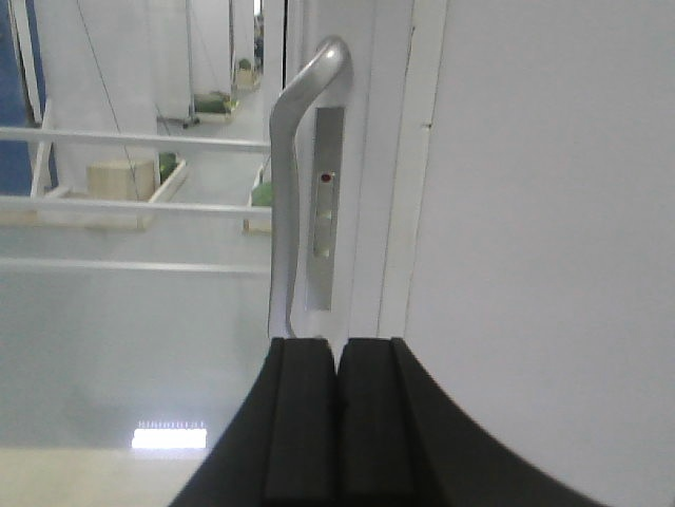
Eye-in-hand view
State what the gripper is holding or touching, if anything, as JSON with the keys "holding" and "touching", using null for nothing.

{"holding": null, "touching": null}

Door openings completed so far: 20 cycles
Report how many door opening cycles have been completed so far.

20 cycles

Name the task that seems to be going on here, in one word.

Opening

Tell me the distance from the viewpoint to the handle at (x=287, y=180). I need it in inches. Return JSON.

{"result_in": 17.2}

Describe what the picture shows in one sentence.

A black gripper points toward a white-framed glass door or cabinet with a curved metal handle and a lock plate, with shelf-like bars and a few boxes visible through the glass.

